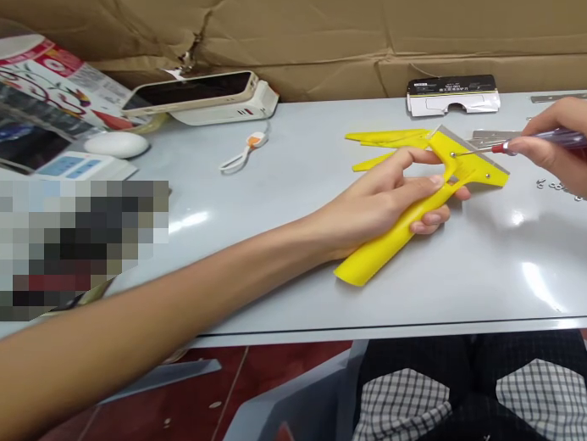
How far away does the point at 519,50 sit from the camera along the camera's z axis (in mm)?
242

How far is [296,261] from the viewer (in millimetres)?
245

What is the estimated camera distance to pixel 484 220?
215 mm

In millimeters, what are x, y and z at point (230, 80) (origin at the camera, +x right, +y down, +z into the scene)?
(-83, -267, 496)

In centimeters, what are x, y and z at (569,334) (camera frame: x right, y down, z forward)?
(38.6, 25.8, 30.4)

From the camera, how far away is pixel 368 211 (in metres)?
0.204

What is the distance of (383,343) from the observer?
48.2 cm

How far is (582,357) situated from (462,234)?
38.6 cm

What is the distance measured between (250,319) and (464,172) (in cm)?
24.9

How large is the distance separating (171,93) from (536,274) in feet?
1.865

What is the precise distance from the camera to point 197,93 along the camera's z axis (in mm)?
519

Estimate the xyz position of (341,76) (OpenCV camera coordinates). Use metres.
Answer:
(0.048, -0.256, 0.387)

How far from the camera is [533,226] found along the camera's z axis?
18.7 centimetres

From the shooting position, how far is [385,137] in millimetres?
323

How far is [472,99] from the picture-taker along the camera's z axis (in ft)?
0.923
